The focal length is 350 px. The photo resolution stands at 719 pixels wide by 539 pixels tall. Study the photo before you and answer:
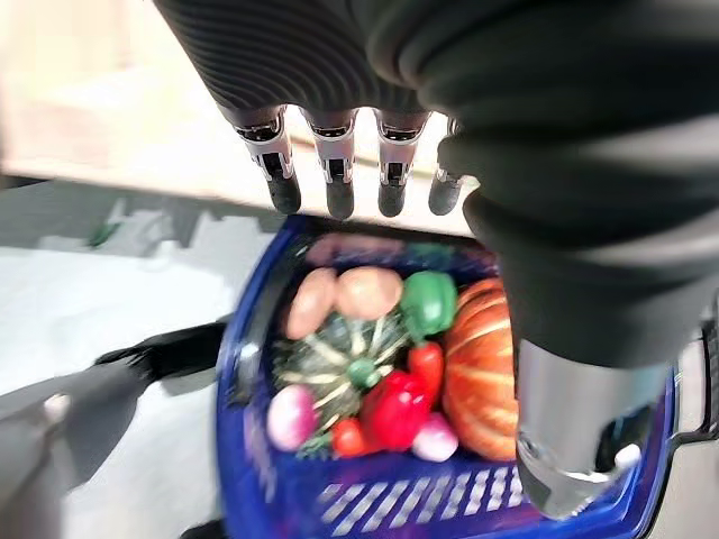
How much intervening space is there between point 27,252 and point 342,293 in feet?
1.582

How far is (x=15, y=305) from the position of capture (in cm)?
51.5

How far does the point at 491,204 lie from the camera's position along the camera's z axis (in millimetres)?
61

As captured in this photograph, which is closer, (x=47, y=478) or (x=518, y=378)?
(x=518, y=378)

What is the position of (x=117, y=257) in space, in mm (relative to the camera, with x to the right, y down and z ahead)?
(-389, -50, 550)

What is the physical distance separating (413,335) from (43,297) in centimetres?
55.1

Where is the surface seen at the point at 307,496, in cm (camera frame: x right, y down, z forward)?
(-5.7, 19.9, 33.9)

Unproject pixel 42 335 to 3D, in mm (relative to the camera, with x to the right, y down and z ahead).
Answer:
(-485, 68, 524)

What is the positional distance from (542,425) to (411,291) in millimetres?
387

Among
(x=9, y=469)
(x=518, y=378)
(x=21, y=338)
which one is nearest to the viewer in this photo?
(x=518, y=378)

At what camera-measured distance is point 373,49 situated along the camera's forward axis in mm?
61

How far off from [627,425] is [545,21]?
0.064 meters

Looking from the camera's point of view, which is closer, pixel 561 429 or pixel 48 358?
pixel 561 429

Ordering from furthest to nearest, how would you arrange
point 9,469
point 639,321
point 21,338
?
point 21,338 → point 9,469 → point 639,321

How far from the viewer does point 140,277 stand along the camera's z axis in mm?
557

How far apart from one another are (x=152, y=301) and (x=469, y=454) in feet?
1.701

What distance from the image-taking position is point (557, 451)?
0.071 m

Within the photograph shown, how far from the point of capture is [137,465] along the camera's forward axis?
20.65 inches

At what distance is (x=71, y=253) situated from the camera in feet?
1.754

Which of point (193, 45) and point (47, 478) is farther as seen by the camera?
point (47, 478)

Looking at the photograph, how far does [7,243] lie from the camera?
0.512 m

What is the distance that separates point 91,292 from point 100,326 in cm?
5.4

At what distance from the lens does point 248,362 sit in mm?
292
